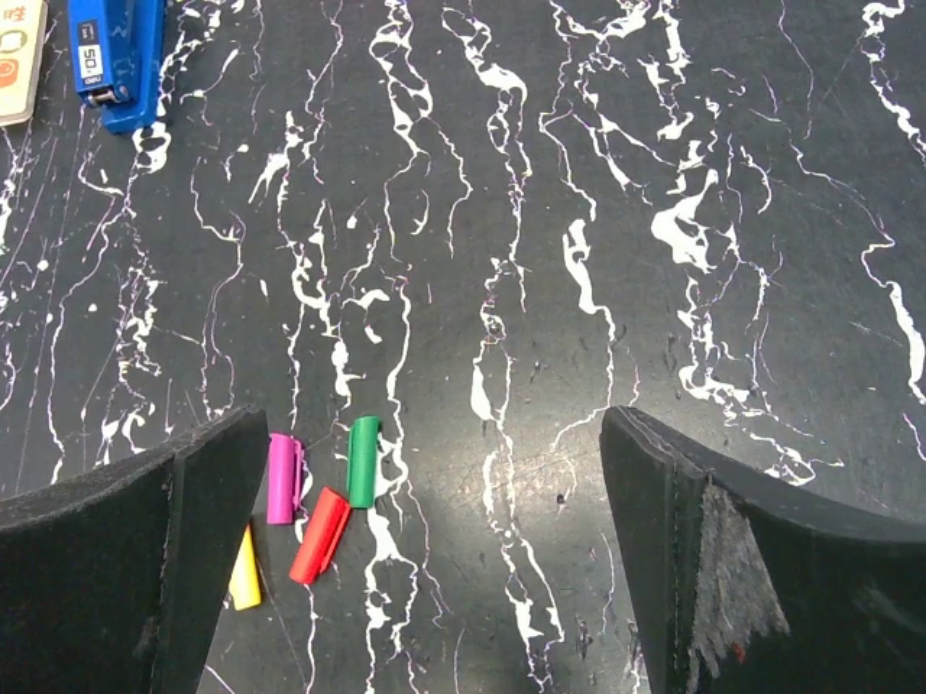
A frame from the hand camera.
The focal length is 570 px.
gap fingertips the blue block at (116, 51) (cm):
33
